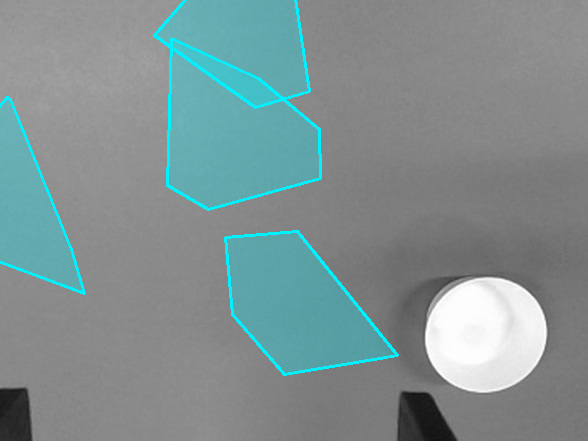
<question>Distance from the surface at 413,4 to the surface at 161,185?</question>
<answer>About 310 millimeters apart.</answer>
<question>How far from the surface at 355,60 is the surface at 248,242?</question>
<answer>Roughly 214 millimeters in a straight line.</answer>
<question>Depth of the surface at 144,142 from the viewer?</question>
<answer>About 630 millimeters from the camera.</answer>
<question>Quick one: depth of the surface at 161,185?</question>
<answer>Roughly 639 millimeters from the viewpoint.</answer>
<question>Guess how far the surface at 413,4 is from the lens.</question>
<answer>I'd say 612 millimeters.</answer>
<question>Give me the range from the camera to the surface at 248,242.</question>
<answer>Its depth is about 653 millimeters.</answer>
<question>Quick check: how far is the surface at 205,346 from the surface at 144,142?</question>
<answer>Close to 227 millimeters.</answer>
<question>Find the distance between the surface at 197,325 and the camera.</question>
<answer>I'd estimate 668 millimeters.</answer>
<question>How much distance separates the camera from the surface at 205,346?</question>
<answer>Its depth is about 672 millimeters.</answer>
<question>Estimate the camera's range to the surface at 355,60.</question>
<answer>621 millimeters.</answer>
